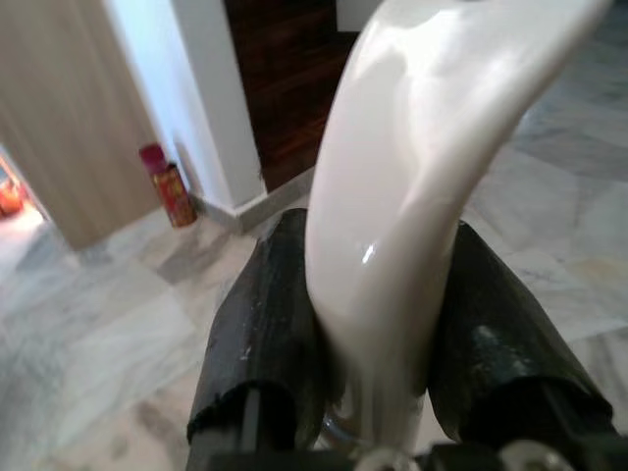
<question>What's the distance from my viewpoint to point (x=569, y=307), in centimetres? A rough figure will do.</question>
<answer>95 centimetres.</answer>
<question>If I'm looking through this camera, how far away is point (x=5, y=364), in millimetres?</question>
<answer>1067 millimetres.</answer>
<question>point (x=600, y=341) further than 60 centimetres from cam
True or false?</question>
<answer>True.</answer>
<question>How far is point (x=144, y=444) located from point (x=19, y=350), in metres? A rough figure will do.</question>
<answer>0.53 metres.</answer>
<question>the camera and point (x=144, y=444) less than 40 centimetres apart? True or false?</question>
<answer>False.</answer>
